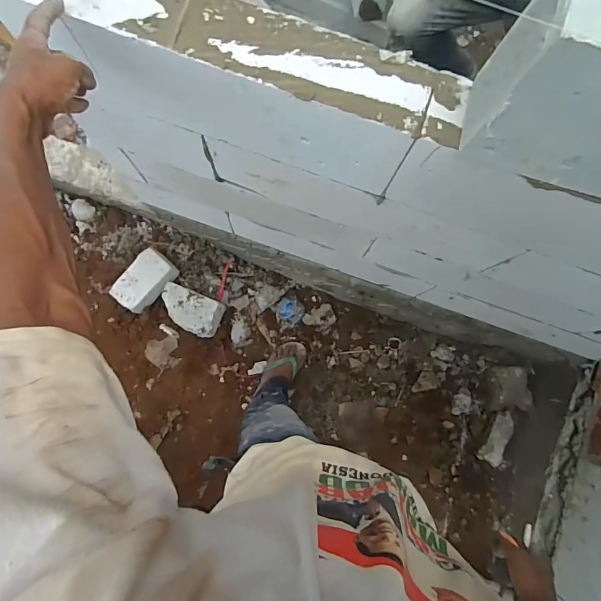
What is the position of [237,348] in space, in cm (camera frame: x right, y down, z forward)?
(-22.7, 17.4, 150.3)

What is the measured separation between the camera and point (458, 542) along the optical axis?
1.375m

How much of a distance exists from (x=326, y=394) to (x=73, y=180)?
1.134 metres

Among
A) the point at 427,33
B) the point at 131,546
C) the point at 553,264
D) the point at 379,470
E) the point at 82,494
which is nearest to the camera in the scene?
the point at 131,546

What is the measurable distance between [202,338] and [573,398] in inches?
48.22

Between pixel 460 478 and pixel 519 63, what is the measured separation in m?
1.382

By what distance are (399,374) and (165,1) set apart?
4.317 ft

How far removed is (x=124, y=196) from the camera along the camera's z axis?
1.389 meters

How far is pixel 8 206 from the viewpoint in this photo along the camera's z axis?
36.2cm

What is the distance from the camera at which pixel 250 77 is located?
52.2cm

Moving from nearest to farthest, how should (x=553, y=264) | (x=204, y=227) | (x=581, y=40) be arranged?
(x=581, y=40), (x=553, y=264), (x=204, y=227)

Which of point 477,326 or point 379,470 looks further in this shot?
point 477,326

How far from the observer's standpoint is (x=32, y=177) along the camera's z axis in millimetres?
394

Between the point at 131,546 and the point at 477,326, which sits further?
the point at 477,326

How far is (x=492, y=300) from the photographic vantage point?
1.051 metres

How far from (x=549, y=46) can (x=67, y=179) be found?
1.444 m

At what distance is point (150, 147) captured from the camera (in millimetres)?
864

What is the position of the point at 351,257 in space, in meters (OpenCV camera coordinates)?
(0.144, -0.123, 1.185)

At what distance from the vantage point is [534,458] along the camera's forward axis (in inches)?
56.86

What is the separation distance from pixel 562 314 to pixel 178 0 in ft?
3.292

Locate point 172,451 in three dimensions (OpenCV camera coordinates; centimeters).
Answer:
(-42.7, 50.2, 138.8)

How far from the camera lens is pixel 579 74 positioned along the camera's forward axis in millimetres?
350

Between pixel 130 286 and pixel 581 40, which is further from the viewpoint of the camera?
pixel 130 286
